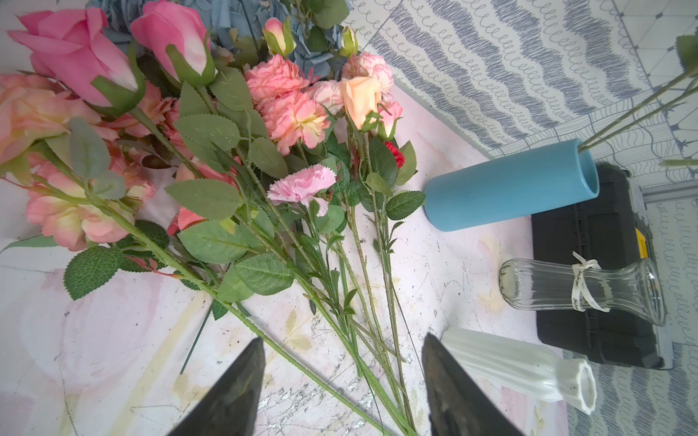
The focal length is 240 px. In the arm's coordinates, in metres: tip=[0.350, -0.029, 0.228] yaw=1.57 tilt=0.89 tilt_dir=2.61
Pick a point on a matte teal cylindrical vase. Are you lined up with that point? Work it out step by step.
Matte teal cylindrical vase: at (541, 179)
Where the gripper would land if lowered vertically: (250, 310)
Gap right in the picture ≈ 0.302 m
Gap up in the picture ≈ 0.138 m
Picture right, in the arm's axes = (cos(yaw), sin(yaw)) = (cos(1.57), sin(1.57)) = (0.001, 1.000)
Picture up, in the arm's axes = (-sin(yaw), cos(yaw)) = (-1.000, 0.001)
Move = gap right × picture right + gap up × picture up = 0.302 × (0.001, 1.000) + 0.138 × (-1.000, 0.001) = (-0.138, 0.302) m
Goal = tip + move = (0.350, -0.029) + (-0.138, 0.302) = (0.212, 0.273) m
Distance to move = √((-0.138)² + 0.302²) = 0.332 m
Lined up (within 0.02 m)? 0.332 ≥ 0.02, so no
